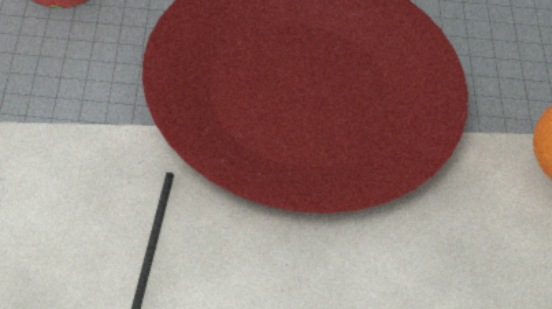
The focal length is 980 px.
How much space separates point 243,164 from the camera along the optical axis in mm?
644

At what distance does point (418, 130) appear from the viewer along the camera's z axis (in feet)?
2.215

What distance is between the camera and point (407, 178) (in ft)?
2.103

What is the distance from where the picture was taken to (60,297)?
1.918 ft

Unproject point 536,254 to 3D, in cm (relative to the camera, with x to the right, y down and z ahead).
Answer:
(16.2, 6.2, 64.3)

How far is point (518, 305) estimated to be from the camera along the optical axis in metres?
0.621

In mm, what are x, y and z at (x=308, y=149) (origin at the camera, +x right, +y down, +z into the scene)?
(22, -3, 665)

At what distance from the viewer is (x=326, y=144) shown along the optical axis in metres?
0.669

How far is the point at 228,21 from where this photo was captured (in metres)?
0.717

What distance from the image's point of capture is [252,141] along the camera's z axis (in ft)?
2.176

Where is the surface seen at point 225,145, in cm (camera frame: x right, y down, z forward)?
(-3.4, -0.6, 65.4)

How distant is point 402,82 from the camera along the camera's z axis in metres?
0.704
